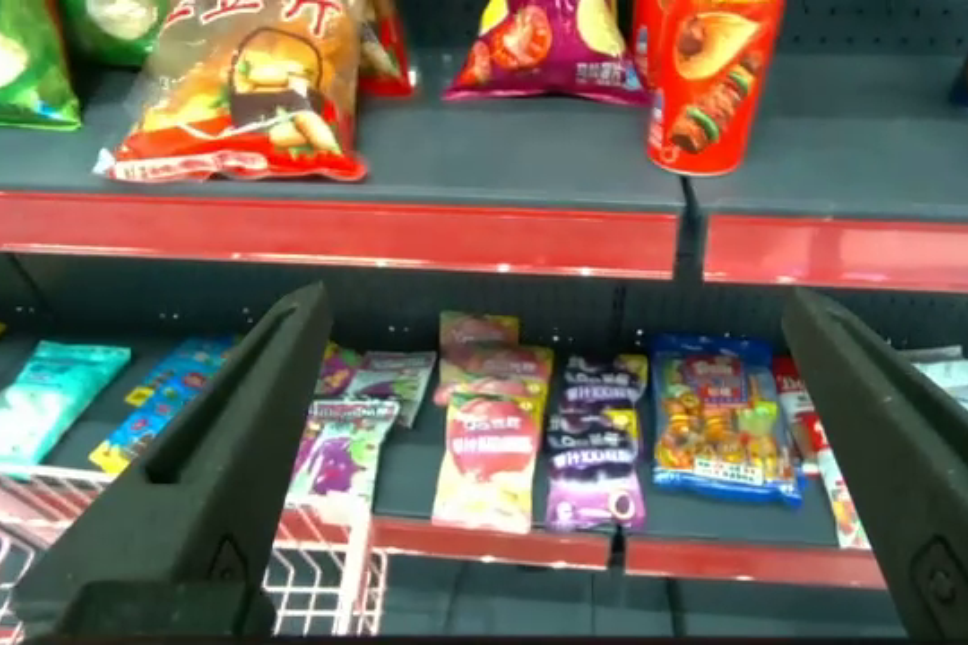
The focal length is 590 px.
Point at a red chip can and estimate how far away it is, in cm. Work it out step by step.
Pixel: (719, 33)
Edge pixels: (653, 67), (759, 94)
Apparent size = √((759 − 653)² + (94 − 67)²) = 109 px
Physical size ≈ 6.6 cm
Depth = focal length × physical size / apparent size = 590 × 6.6 / 109 = 35.7 cm
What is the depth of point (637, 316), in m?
0.789
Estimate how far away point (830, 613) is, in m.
0.941
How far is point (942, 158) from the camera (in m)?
0.403
